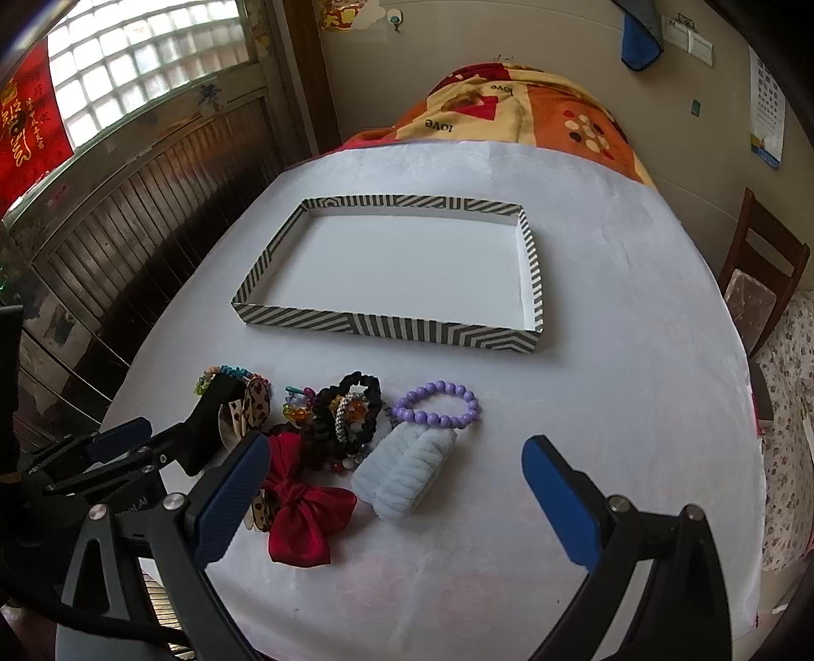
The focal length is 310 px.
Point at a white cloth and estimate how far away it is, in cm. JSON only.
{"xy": [634, 380], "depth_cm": 25.3}
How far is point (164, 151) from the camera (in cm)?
36.2
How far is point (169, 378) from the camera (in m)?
0.313
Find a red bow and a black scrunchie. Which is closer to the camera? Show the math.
Red bow: pixel (315, 512), depth ~ 20.4 cm
Black scrunchie: pixel (323, 425), depth ~ 23.7 cm
Compare the depths: 20.4 < 23.7
Answer: red bow
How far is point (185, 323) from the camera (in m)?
0.363
